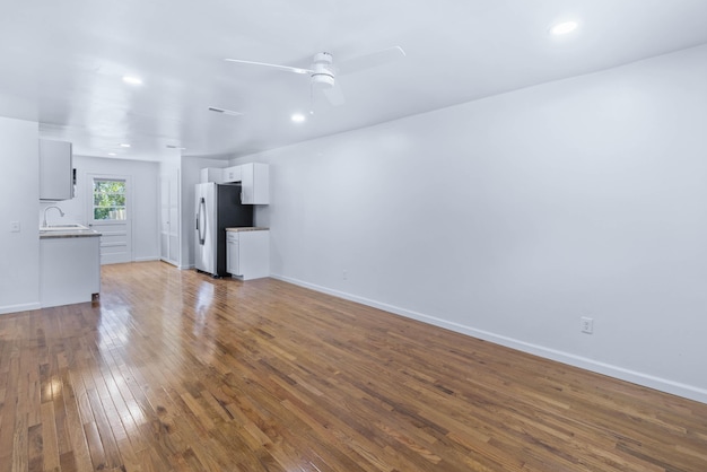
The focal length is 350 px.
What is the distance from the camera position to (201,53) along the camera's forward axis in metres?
2.63

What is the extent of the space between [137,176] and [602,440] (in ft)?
32.0

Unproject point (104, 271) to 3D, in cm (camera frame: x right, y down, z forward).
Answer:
(-522, 75, 727)

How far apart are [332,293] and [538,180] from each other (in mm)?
3360

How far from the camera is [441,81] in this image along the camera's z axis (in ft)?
10.5

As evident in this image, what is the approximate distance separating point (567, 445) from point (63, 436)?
2978 millimetres

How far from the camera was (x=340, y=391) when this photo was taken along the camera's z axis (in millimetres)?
2634

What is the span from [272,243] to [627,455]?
5.87 meters

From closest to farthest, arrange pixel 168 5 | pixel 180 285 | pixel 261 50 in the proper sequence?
pixel 168 5 < pixel 261 50 < pixel 180 285

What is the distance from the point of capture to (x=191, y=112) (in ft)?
13.7

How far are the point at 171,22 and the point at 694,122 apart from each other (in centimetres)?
368

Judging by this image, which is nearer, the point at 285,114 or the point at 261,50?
the point at 261,50

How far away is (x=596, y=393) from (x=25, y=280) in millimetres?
6447

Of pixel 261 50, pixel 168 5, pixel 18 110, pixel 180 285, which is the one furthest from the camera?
pixel 180 285

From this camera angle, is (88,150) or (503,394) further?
(88,150)

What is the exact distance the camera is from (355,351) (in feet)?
11.0

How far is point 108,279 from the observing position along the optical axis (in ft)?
21.4

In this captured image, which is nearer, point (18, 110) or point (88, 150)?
point (18, 110)

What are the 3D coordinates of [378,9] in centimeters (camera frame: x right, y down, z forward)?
(15, -135, 207)

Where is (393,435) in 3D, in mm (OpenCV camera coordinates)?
(244, 1218, 2130)

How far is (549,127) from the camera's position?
320 centimetres

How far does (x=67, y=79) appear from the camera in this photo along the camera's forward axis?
3.14 meters

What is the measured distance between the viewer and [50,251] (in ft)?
15.6
